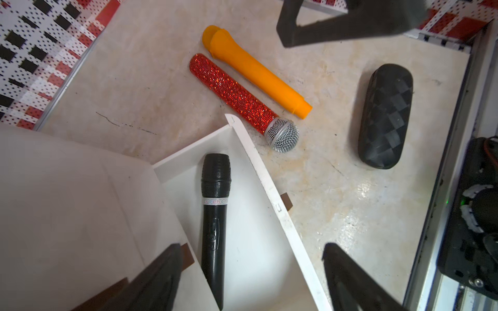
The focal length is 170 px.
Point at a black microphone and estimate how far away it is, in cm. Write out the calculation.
Position in the image: (215, 215)
Endpoints: (202, 231), (226, 231)
Size in the image = 226 − 202 = 24 px
Real size ≈ 3.3 cm
Depth = focal length × real size ÷ size in the image = 170 × 3.3 ÷ 24 = 23.4 cm
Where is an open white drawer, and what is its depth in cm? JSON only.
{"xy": [269, 188], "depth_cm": 21.3}
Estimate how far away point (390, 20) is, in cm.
6.7
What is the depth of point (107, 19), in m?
0.42
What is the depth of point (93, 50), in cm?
38.9
